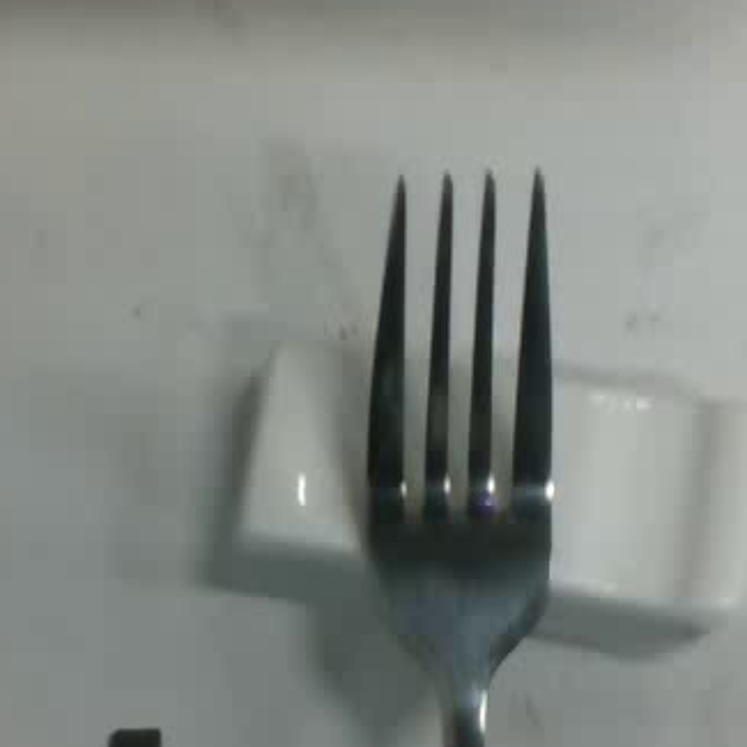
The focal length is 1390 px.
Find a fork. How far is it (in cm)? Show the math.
Location: (458, 568)
Endpoints: (380, 579), (548, 579)
Span in the image = 548 - 380 = 168 px
Real span ≈ 2.5 cm
Distance = focal length * real span / span in the image = 1390 * 2.5 / 168 = 20.7 cm
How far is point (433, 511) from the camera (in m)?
0.218
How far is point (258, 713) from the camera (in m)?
0.231
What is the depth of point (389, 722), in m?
0.233
